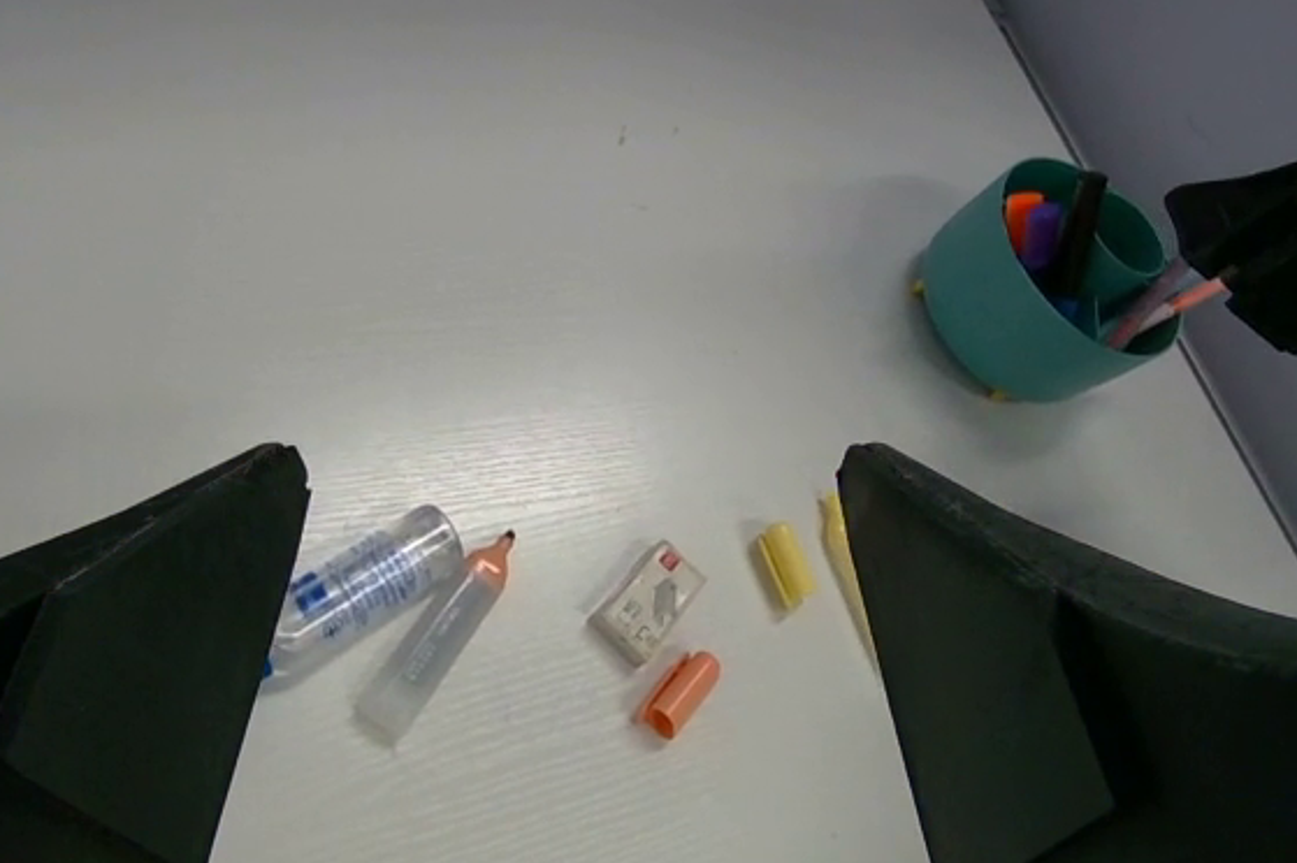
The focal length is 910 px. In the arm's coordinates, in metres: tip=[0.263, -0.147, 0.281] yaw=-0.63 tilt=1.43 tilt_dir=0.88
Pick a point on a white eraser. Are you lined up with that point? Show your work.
White eraser: pixel (636, 615)
Going straight down, the gripper lands at: (329, 715)
Offset right in the picture ≈ 0.131 m
Offset up in the picture ≈ 0.049 m
Picture right, in the arm's axes = (cos(yaw), sin(yaw)) = (cos(-0.63), sin(-0.63)) = (0.808, -0.589)
Picture up, in the arm's axes = (-sin(yaw), cos(yaw)) = (0.589, 0.808)
Move = offset right × picture right + offset up × picture up = 0.131 × (0.808, -0.589) + 0.049 × (0.589, 0.808) = (0.135, -0.038) m
Target = tip + move = (0.263, -0.147) + (0.135, -0.038) = (0.398, -0.185) m
Length of the move = √(0.135² + (-0.038)²) = 0.140 m
Lined up (within 0.02 m)? 0.140 ≥ 0.02, so no
